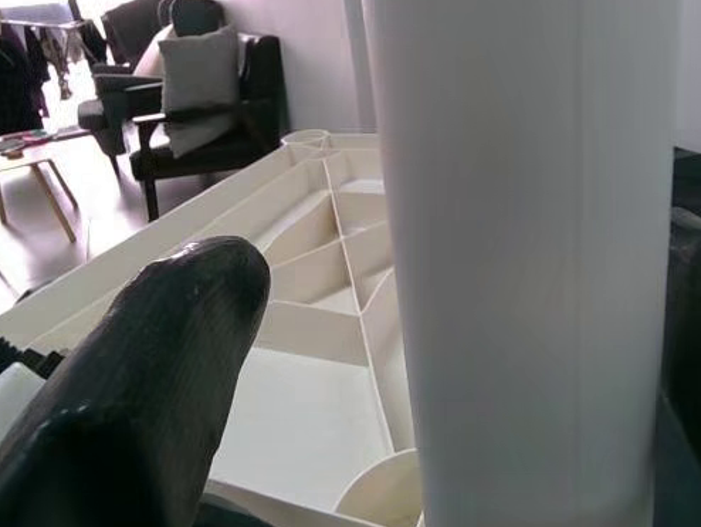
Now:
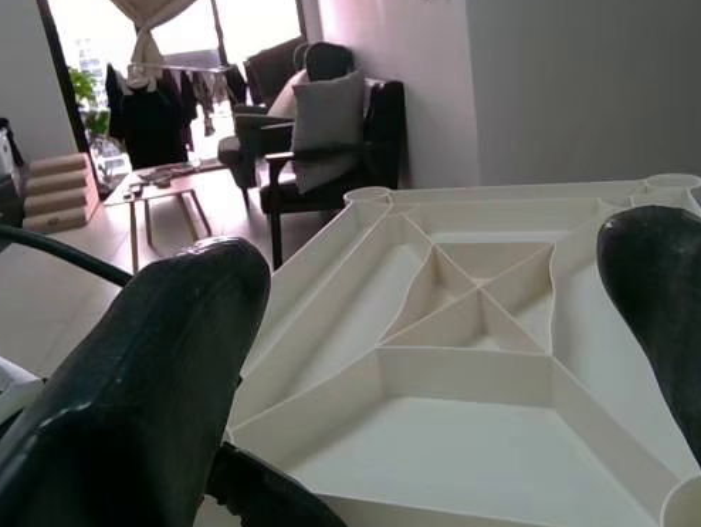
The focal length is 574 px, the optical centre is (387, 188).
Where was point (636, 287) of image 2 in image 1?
on the gripper
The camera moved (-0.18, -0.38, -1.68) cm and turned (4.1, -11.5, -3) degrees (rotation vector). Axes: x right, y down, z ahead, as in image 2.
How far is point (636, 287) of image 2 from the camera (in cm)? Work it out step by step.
Same point in image 1: it moves with the camera, so can't triangulate
Estimated depth ≈ 9.0 cm
